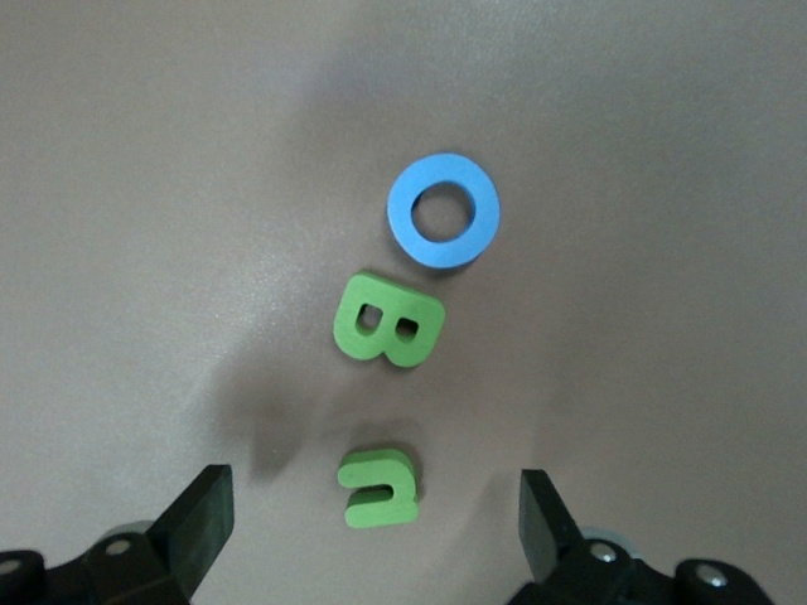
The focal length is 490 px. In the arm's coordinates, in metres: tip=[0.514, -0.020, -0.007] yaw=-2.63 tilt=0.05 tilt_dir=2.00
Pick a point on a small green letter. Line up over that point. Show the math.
Small green letter: at (378, 487)
Where the gripper would land: (376, 492)
Gap right in the image ≈ 0.001 m
Gap up in the image ≈ 0.002 m
Image right, in the arm's axes = (cos(yaw), sin(yaw)) = (cos(-2.63), sin(-2.63)) = (-0.872, -0.490)
Image up, in the arm's axes = (-sin(yaw), cos(yaw)) = (0.490, -0.872)
Move = gap right * image right + gap up * image up = 0.001 * (-0.872, -0.490) + 0.002 * (0.490, -0.872) = (0.000, -0.002) m
New position = tip + move = (0.514, -0.020) + (0.000, -0.002) = (0.514, -0.022) m
Length of the move = sqrt(0.000^2 + (-0.002)^2) = 0.002 m
Already lined up (within 0.02 m)? 0.002 < 0.02, so yes
